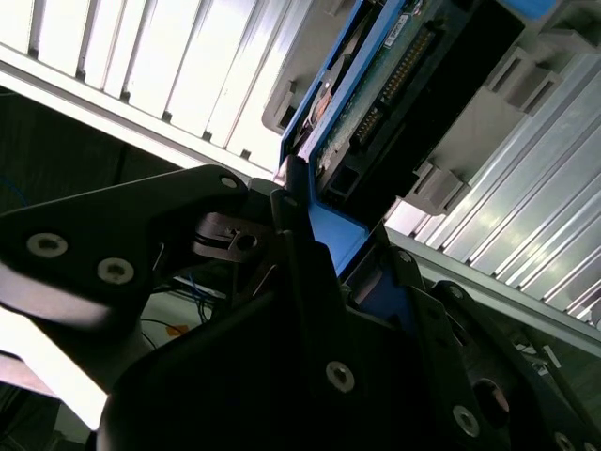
the depth at the disk located at x=390, y=70? Roughly is fine. -> 12 centimeters
Is it the spot at pixel x=492, y=393 or the spot at pixel x=536, y=213 that's closer to the camera? -> The spot at pixel x=492, y=393
The spot at pixel x=23, y=90 farther than the spot at pixel x=144, y=264 by? Roughly is fine. -> 26 centimeters
hey which is further back, the spot at pixel x=414, y=62 or the spot at pixel x=577, y=331 -> The spot at pixel x=577, y=331
Is the gap between the camera and the spot at pixel x=274, y=145 smaller than 20 centimeters? Reply YES or NO. -> NO
